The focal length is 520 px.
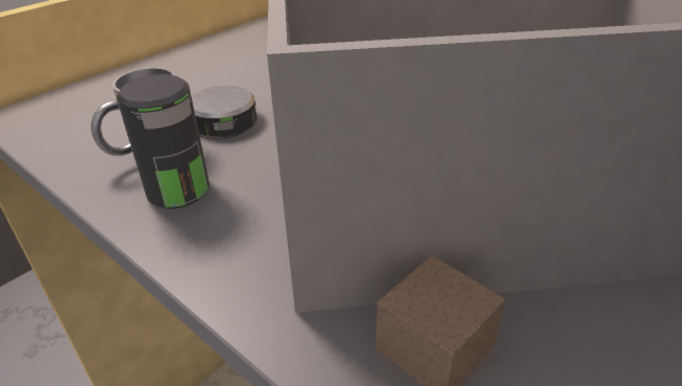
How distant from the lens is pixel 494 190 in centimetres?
37.1

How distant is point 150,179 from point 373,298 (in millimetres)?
251

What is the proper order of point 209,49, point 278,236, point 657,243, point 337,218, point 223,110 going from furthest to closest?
point 209,49 > point 223,110 > point 278,236 > point 657,243 > point 337,218

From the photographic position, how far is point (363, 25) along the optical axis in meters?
0.583

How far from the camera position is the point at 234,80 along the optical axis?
2.560ft

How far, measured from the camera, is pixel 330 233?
1.245 ft

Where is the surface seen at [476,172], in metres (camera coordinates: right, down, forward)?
(0.093, -0.014, 0.360)

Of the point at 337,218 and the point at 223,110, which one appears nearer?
the point at 337,218

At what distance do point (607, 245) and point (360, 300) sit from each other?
20.2cm

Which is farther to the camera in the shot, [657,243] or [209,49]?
[209,49]

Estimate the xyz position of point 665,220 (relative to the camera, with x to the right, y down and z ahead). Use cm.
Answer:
(25.2, 2.1, 40.7)

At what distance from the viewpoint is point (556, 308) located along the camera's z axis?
0.425 meters

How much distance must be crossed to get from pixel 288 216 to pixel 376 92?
0.109 meters

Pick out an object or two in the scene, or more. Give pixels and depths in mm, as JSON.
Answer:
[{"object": "box", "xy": [438, 326], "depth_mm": 346}, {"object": "can", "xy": [165, 139], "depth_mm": 486}]

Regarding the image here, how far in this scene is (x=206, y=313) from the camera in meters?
0.428

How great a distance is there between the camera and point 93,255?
3.064ft

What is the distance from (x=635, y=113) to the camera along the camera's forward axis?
0.344 meters

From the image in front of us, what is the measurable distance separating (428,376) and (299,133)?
0.187m
